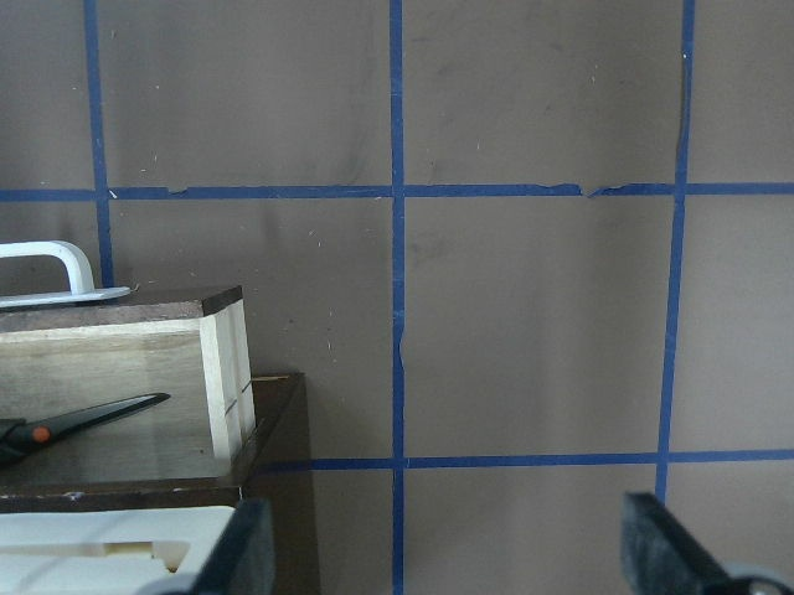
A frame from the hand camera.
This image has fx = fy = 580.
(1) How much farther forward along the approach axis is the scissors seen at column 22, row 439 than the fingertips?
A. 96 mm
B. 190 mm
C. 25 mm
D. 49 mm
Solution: B.
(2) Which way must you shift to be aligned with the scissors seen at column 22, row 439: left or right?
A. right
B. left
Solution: B.
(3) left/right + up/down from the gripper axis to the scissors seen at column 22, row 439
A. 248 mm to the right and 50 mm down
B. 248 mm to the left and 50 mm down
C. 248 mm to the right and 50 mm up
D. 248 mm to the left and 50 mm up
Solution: B.
